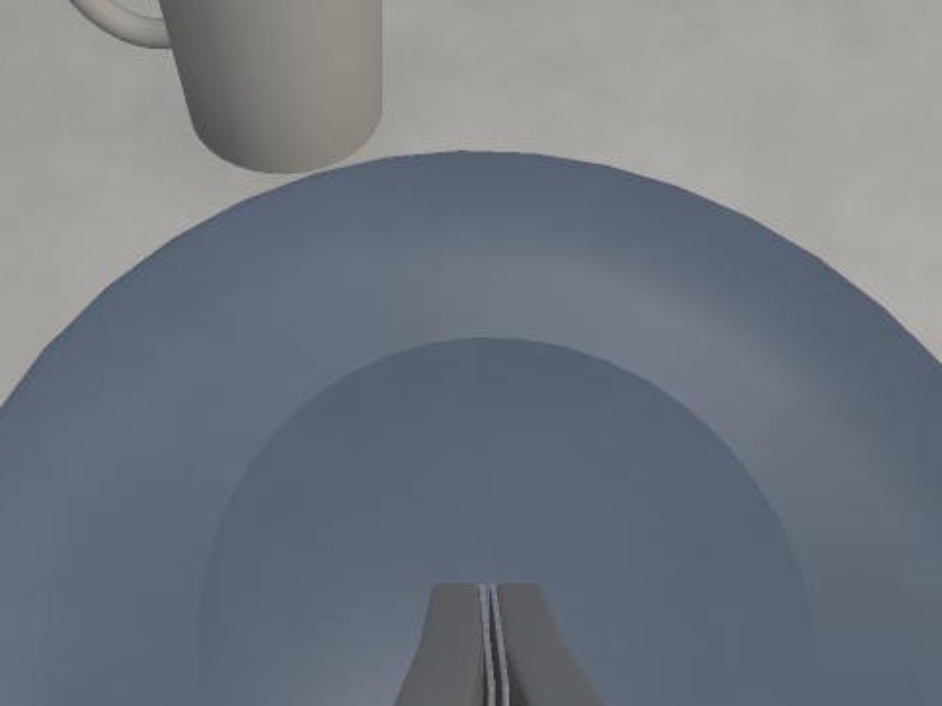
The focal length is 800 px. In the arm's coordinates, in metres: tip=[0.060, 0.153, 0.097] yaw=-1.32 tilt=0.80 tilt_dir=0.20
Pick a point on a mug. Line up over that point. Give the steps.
Mug: at (250, 4)
Going straight down, the gripper lands at: (458, 677)
Error right in the image ≈ -0.060 m
Error up in the image ≈ 0.159 m
Image right, in the arm's axes = (cos(yaw), sin(yaw)) = (cos(-1.32), sin(-1.32)) = (0.248, -0.969)
Image up, in the arm's axes = (-sin(yaw), cos(yaw)) = (0.969, 0.248)
Move = error right · image right + error up · image up = -0.060 · (0.248, -0.969) + 0.159 · (0.969, 0.248) = (0.139, 0.098) m
Target = tip + move = (0.060, 0.153) + (0.139, 0.098) = (0.199, 0.251) m
Distance to move = √(0.139² + 0.098²) = 0.170 m
Lined up before moving (within 0.02 m)? 0.170 ≥ 0.02, so no
